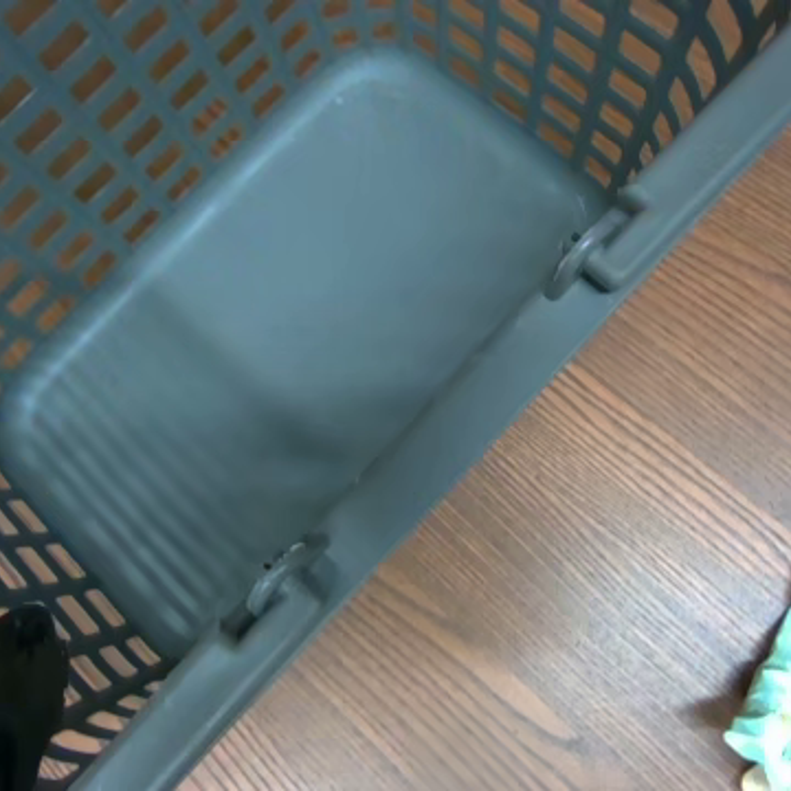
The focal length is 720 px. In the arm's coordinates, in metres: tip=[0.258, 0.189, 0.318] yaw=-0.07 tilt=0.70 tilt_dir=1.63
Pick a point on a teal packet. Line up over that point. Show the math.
Teal packet: pixel (781, 734)
Spot straight below the gripper: (472, 591)
Error right in the picture ≈ 0.150 m
Error up in the picture ≈ -0.066 m
Picture right, in the arm's axes = (cos(yaw), sin(yaw)) = (cos(-0.07), sin(-0.07)) = (0.998, -0.070)
Picture up, in the arm's axes = (-sin(yaw), cos(yaw)) = (0.070, 0.998)
Move = error right · picture right + error up · picture up = 0.150 · (0.998, -0.070) + (-0.066) · (0.070, 0.998) = (0.145, -0.076) m
Target = tip + move = (0.258, 0.189) + (0.145, -0.076) = (0.403, 0.113) m
Length of the move = √(0.145² + (-0.076)²) = 0.164 m
Lined up already (within 0.02 m)? 0.164 ≥ 0.02, so no
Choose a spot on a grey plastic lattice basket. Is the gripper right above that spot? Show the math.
Grey plastic lattice basket: pixel (172, 262)
Spot straight below the gripper: (472, 591)
Error right in the picture ≈ -0.186 m
Error up in the picture ≈ 0.197 m
Picture right, in the arm's axes = (cos(yaw), sin(yaw)) = (cos(-0.07), sin(-0.07)) = (0.998, -0.070)
Picture up, in the arm's axes = (-sin(yaw), cos(yaw)) = (0.070, 0.998)
Move = error right · picture right + error up · picture up = -0.186 · (0.998, -0.070) + 0.197 · (0.070, 0.998) = (-0.172, 0.210) m
Target = tip + move = (0.258, 0.189) + (-0.172, 0.210) = (0.086, 0.399) m
Length of the move = √((-0.172)² + 0.210²) = 0.271 m
Lined up (within 0.02 m)? 0.271 ≥ 0.02, so no
